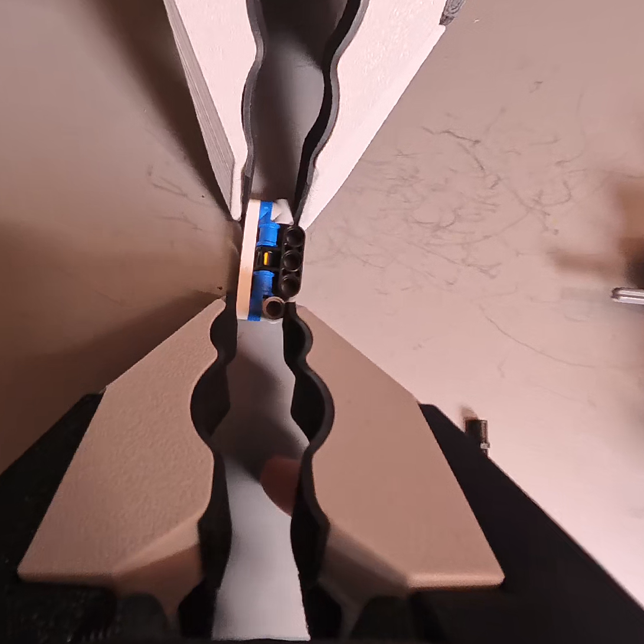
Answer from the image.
<question>Report the depth value at the surface at (x=56, y=391).</question>
<answer>140 millimeters</answer>
<question>camera to the sub-assembly at pixel (x=270, y=260) distance pls</question>
<answer>153 millimeters</answer>
<question>Does the surface at (x=236, y=111) or the surface at (x=540, y=553) sit farther from the camera?</question>
<answer>the surface at (x=236, y=111)</answer>
<question>As seen in the photo, which lies farther from the camera: the surface at (x=495, y=137) or the surface at (x=52, y=233)?</question>
<answer>the surface at (x=495, y=137)</answer>
<question>Is the surface at (x=141, y=600) located more distant from the camera compared to the surface at (x=290, y=447)?</question>
<answer>no</answer>
<question>Please give distance of the surface at (x=290, y=447) from the sub-assembly at pixel (x=270, y=260).</question>
<answer>61 millimeters</answer>
<question>Between the surface at (x=141, y=600) and the surface at (x=52, y=233), what's the distance?</question>
<answer>130 millimeters</answer>
<question>how far apart the surface at (x=495, y=137) and the surface at (x=236, y=111)</question>
<answer>97 millimeters</answer>
